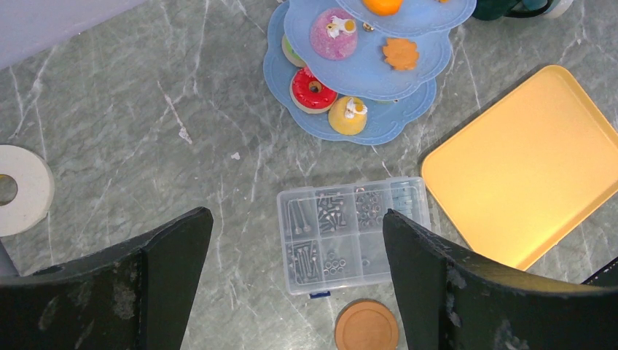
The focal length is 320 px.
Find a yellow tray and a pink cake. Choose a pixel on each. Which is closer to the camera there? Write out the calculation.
Yellow tray: at (520, 175), depth ≈ 48.5 cm
Pink cake: at (333, 36), depth ≈ 33.8 cm
Compare the depths: 33.8 < 48.5
Closer to the camera: pink cake
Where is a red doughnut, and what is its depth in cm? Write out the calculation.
Position in the image: (314, 98)
Edge pixels: (293, 78), (327, 109)
Span in the image = √((327 − 293)² + (109 − 78)²) = 46 px
Actual span ≈ 6.4 cm
Distance = focal length × actual span ÷ span in the image = 320 × 6.4 ÷ 46 = 44.5 cm
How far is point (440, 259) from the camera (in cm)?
8.6
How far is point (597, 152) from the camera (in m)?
0.50
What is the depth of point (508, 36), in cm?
51.1
